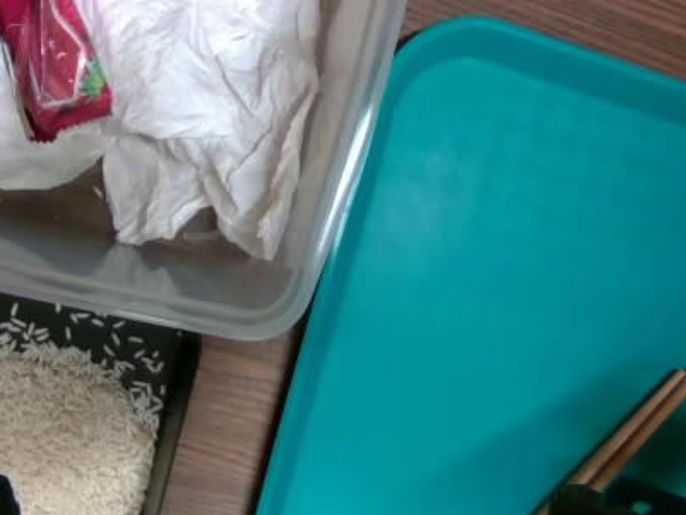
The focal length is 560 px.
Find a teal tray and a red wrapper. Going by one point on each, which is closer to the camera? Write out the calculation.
Teal tray: pixel (589, 219), depth ≈ 28.8 cm
Red wrapper: pixel (65, 96), depth ≈ 21.9 cm
Depths: 21.9 < 28.8
Closer to the camera: red wrapper
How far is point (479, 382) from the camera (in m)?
0.299
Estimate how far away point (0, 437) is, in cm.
27.5
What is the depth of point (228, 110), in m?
0.229
